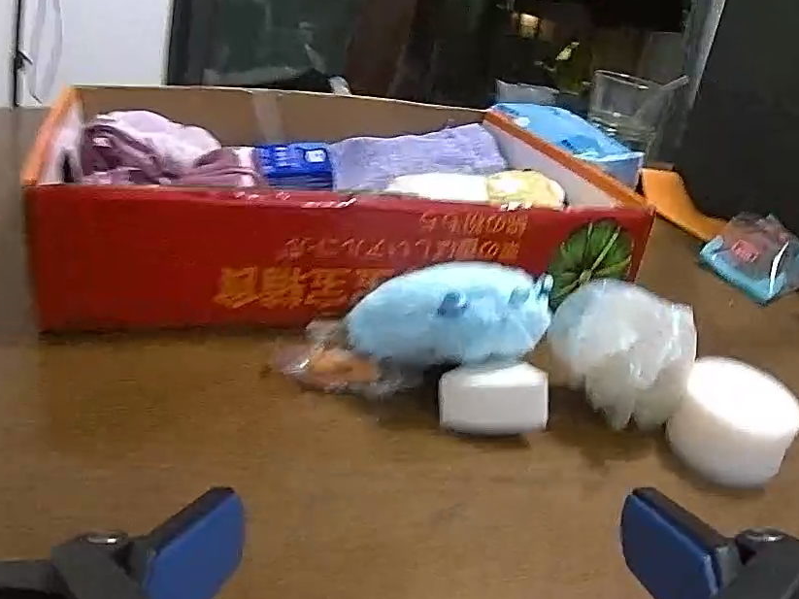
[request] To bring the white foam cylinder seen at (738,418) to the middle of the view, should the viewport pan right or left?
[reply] right
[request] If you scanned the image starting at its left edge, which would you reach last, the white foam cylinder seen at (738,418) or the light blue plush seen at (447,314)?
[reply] the white foam cylinder
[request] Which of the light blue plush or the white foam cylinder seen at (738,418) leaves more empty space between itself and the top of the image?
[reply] the white foam cylinder
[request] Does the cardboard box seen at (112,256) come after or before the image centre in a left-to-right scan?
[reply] before
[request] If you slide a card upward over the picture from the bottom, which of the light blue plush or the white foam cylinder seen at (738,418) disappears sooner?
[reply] the white foam cylinder
